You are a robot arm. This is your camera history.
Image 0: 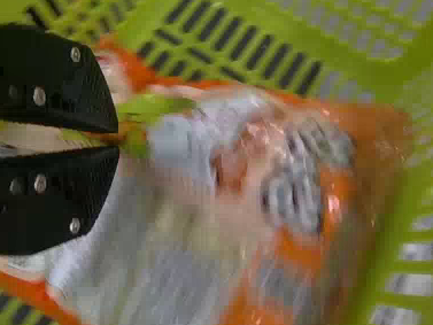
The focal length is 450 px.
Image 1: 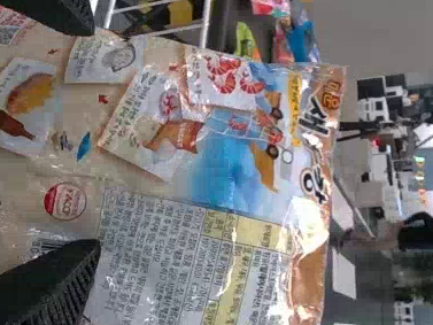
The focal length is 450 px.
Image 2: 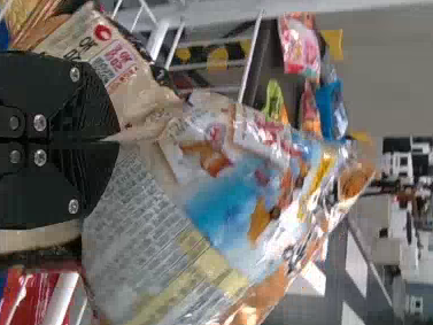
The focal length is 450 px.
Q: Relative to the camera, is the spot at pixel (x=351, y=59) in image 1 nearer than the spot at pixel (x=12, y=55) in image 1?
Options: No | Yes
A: No
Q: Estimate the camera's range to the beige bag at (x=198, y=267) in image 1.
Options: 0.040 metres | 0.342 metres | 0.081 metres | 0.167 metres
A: 0.167 metres
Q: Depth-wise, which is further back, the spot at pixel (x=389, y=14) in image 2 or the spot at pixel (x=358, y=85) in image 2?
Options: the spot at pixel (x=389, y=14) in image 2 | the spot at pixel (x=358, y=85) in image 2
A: the spot at pixel (x=358, y=85) in image 2
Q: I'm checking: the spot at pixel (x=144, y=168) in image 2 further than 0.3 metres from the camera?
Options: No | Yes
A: No
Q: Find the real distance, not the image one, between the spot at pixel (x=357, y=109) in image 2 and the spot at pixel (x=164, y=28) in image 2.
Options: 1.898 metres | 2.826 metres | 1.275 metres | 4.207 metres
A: 1.898 metres
